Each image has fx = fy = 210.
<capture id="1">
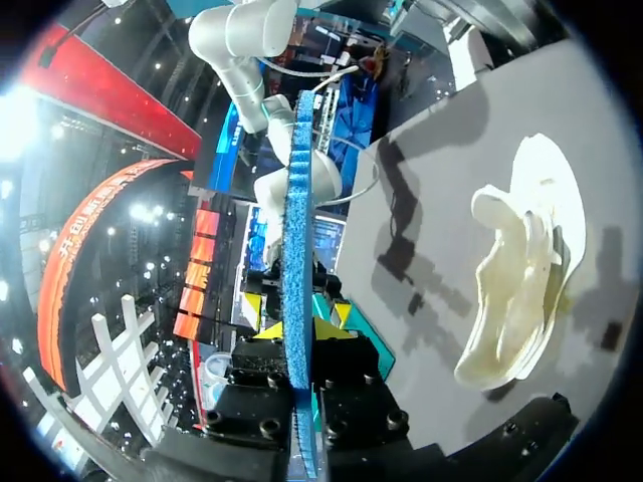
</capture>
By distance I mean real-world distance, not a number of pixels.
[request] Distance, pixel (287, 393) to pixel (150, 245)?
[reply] 6.05 m.
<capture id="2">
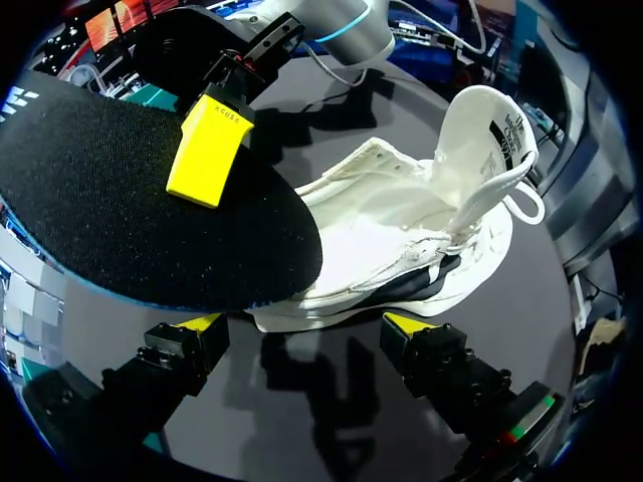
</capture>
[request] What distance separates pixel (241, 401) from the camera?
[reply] 0.15 m.
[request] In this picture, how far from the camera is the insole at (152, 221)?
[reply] 0.05 m.
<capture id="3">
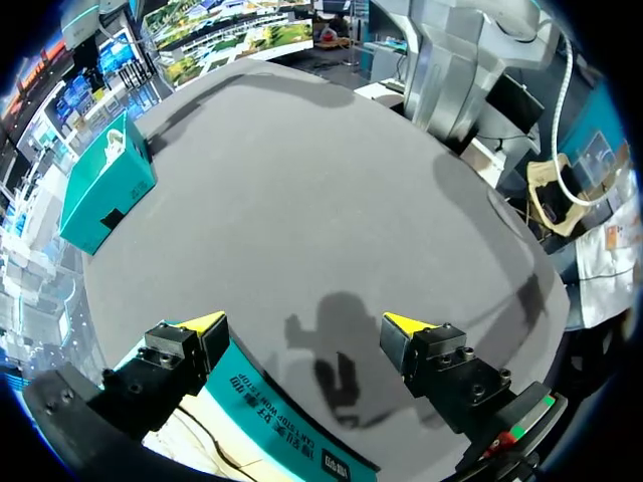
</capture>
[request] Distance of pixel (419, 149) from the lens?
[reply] 0.42 m.
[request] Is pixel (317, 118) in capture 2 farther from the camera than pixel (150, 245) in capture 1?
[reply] No.
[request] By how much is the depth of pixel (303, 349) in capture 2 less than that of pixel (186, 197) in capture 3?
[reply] 0.22 m.
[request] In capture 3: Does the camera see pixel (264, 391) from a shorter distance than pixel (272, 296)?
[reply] Yes.
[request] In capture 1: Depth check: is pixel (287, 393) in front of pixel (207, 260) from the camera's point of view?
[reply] Yes.
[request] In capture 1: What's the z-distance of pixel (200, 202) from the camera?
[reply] 5.35 m.
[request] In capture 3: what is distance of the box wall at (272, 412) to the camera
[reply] 0.21 m.
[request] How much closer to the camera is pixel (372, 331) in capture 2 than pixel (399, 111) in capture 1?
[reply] 1.89 m.
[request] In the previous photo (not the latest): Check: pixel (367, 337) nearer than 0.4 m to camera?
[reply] Yes.
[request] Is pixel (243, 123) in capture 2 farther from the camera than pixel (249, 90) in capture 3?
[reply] No.
